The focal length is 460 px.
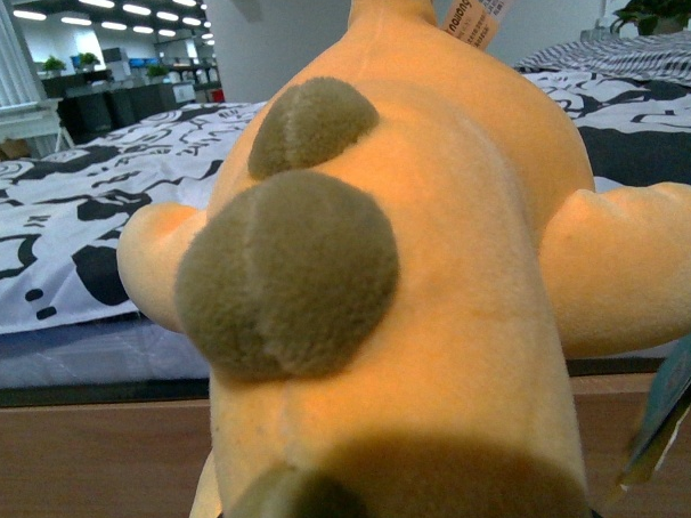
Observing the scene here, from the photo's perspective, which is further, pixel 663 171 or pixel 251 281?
pixel 663 171

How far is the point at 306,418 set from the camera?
71 mm

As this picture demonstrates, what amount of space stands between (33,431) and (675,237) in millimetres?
433

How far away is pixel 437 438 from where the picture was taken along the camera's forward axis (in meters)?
0.070

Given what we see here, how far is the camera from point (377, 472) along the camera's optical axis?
0.068 metres

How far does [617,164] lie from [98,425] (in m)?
0.440

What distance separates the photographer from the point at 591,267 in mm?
104

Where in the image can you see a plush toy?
(433, 305)

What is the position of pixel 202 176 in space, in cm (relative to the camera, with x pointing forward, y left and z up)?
(52.9, 16.7, 9.7)

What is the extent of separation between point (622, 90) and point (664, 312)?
0.703 meters

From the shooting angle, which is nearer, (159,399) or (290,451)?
(290,451)

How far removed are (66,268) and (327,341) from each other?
0.312 meters

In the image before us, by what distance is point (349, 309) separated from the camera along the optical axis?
0.071 metres

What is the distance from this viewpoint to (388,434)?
69 millimetres

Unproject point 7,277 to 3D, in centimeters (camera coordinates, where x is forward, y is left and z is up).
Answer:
(31.9, 24.2, -1.3)

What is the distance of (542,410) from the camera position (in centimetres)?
7.9

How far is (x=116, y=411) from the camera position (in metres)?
0.337

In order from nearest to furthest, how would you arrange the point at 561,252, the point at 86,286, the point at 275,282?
the point at 275,282 → the point at 561,252 → the point at 86,286
